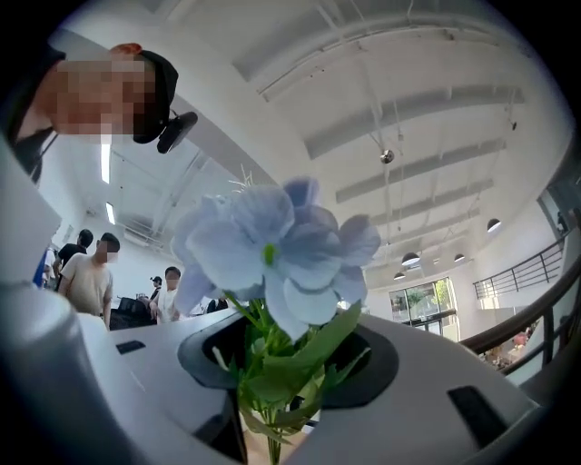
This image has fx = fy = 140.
distance from camera to pixel (351, 115)? A rough figure will do.
Looks like 159 cm.
Work out how much farther pixel (343, 208) lies from the camera than pixel (369, 185) does. A rough figure will do.
by 79 cm
Please identify which of pixel (398, 181) and pixel (346, 204) is nearest the camera.
The closer one is pixel (398, 181).
In this image, is pixel (401, 159) over 140 cm away from the camera? Return a boolean.
True
So how far is pixel (398, 181) from pixel (401, 159)? A rough figure will do.
approx 58 cm
depth from camera for pixel (231, 182)
A rough figure will do.
Pixel (231, 182) sits about 267 cm away.
